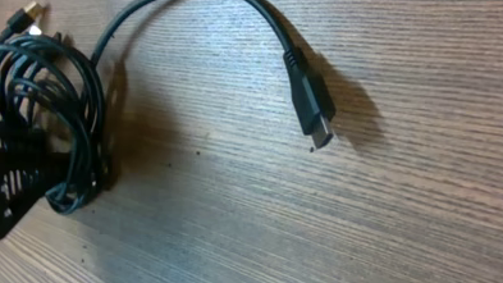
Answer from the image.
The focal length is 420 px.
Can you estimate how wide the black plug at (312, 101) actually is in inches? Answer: 0.7 inches
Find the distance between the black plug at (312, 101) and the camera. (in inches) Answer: 7.4 inches
